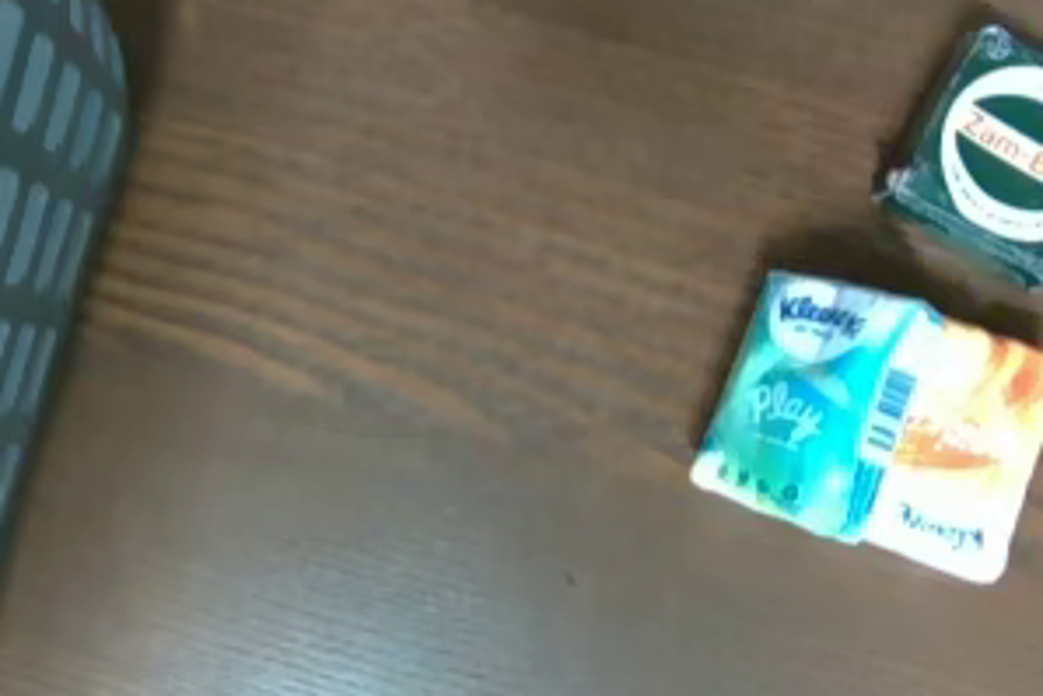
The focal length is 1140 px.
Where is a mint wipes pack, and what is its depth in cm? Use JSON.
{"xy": [806, 428], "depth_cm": 34.0}
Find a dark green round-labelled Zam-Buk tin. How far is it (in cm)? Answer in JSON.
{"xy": [1030, 134], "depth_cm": 35.9}
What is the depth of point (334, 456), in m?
0.383
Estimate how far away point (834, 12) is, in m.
0.386
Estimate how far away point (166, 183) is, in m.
0.388
